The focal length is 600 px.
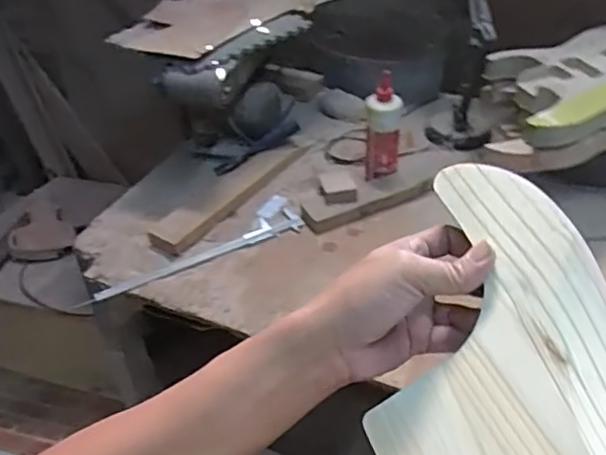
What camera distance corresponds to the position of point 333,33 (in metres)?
1.57

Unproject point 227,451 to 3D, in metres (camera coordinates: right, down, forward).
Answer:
(-0.046, 0.137, 0.368)

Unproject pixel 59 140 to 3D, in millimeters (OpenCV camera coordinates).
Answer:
(-821, -295, 2036)

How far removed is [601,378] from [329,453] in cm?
111.6

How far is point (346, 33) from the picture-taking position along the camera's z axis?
1.56 m

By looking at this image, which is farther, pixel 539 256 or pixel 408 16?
pixel 408 16

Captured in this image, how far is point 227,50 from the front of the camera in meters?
1.12

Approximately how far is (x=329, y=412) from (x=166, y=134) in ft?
3.33

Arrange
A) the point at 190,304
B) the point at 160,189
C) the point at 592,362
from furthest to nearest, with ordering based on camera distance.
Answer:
the point at 160,189 → the point at 190,304 → the point at 592,362

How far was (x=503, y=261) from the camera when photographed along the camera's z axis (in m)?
0.38

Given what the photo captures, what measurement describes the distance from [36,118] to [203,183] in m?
1.00

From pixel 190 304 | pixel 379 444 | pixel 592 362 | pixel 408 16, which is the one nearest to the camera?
pixel 592 362

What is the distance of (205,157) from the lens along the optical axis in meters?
1.32

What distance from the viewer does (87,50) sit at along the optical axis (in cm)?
169.0

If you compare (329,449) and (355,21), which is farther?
(355,21)

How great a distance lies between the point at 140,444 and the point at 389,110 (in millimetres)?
888

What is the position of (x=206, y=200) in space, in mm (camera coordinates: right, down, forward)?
(-195, -55, 1226)

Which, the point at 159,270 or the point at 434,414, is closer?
the point at 434,414

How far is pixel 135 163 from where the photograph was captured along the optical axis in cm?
201.9

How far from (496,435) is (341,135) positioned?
1.11m

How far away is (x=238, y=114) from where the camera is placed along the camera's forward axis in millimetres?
1287

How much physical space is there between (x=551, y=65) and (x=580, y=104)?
0.13 m

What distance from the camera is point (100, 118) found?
75.64 inches
